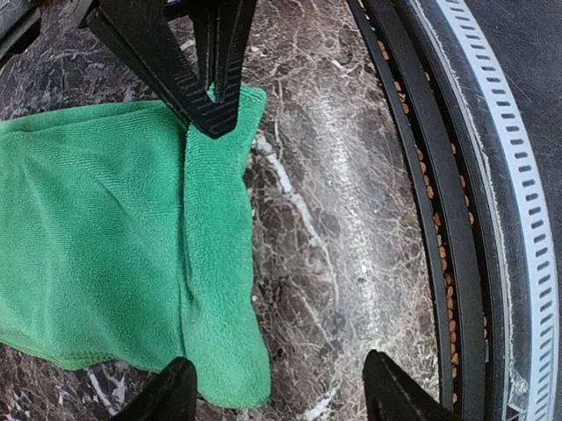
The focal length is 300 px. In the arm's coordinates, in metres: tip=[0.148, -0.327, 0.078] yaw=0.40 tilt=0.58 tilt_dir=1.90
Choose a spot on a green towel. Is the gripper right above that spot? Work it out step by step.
Green towel: pixel (105, 246)
Spot straight below the gripper: (274, 328)
Offset right in the picture ≈ -0.091 m
Offset up in the picture ≈ 0.045 m
Picture right, in the arm's axes = (cos(yaw), sin(yaw)) = (cos(0.40), sin(0.40)) = (0.921, 0.389)
Picture up, in the arm's axes = (-sin(yaw), cos(yaw)) = (-0.389, 0.921)
Move = offset right × picture right + offset up × picture up = -0.091 × (0.921, 0.389) + 0.045 × (-0.389, 0.921) = (-0.101, 0.006) m
New position = tip + move = (0.148, -0.327) + (-0.101, 0.006) = (0.047, -0.321) m
Length of the move = √((-0.101)² + 0.006²) = 0.101 m
Lined up (within 0.02 m)? 0.101 ≥ 0.02, so no
